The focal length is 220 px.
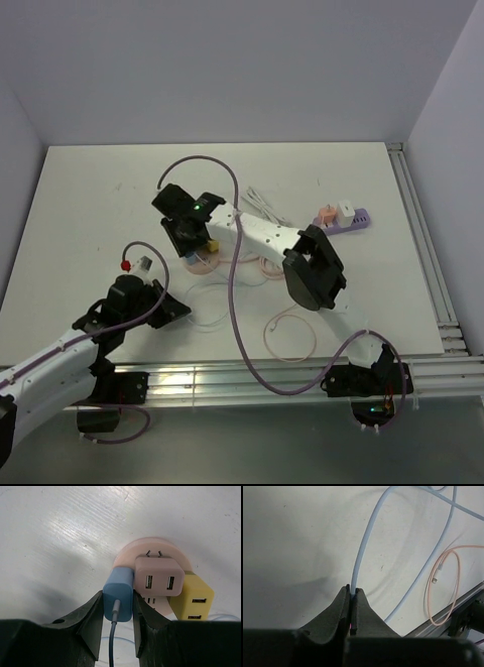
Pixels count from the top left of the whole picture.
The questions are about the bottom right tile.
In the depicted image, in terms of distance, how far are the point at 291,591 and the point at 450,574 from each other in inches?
11.67

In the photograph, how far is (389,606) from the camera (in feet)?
0.836

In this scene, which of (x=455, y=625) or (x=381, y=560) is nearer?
(x=381, y=560)

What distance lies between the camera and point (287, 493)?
0.129 metres

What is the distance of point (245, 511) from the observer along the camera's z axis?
11.6 centimetres

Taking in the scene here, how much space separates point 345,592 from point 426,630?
0.261 m

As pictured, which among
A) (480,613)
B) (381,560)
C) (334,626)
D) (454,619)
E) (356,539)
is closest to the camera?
(334,626)

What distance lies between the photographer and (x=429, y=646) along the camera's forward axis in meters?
0.033

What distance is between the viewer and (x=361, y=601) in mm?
115

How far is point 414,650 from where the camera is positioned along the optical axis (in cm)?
3.3

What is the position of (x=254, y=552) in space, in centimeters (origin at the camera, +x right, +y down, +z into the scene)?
(-6.2, -1.3, 12.6)

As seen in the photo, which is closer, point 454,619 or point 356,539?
point 356,539

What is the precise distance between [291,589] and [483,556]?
483 mm

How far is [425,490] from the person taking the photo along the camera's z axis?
0.799 ft

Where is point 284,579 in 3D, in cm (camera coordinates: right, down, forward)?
(-5.1, 0.2, 14.6)

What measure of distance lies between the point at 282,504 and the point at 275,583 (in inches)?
1.93

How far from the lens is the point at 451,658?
0.032 meters

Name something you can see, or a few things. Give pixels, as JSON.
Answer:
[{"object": "pale blue cable", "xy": [365, 537]}]
